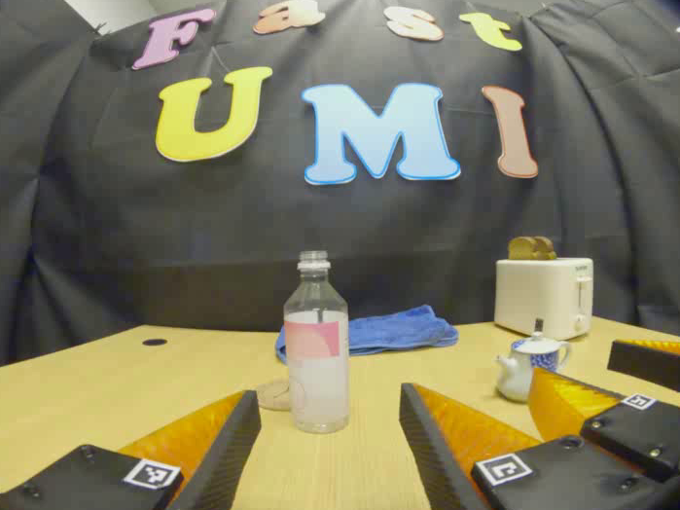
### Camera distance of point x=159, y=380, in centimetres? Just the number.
40.2

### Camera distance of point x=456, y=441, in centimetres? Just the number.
8.5

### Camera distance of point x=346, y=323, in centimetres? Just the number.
29.7

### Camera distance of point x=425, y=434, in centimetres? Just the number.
9.3

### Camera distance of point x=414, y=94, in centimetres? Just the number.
72.3

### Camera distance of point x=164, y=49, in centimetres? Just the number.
76.8

